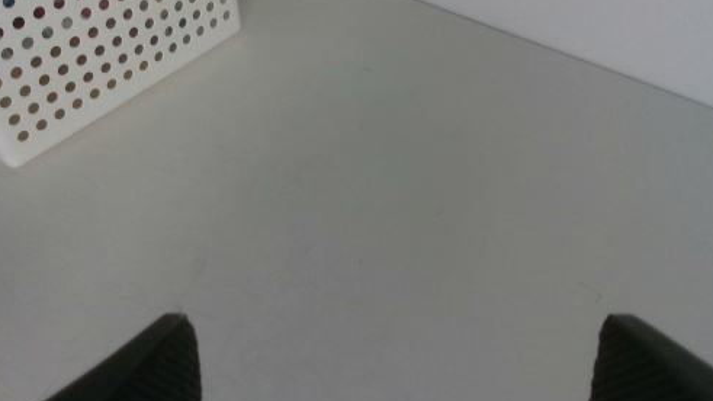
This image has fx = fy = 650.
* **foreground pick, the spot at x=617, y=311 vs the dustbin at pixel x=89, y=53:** The spot at x=617, y=311
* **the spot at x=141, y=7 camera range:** 520 millimetres
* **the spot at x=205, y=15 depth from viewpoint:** 579 millimetres
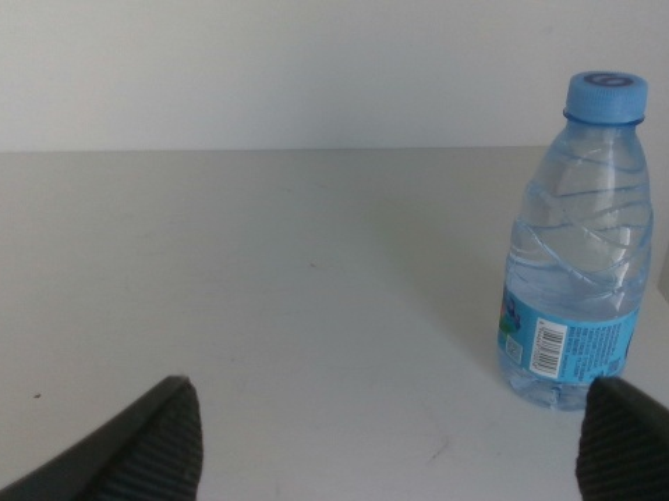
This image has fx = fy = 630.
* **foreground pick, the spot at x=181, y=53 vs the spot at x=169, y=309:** The spot at x=169, y=309
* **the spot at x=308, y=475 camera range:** 291 millimetres
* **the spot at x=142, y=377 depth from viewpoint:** 354 millimetres
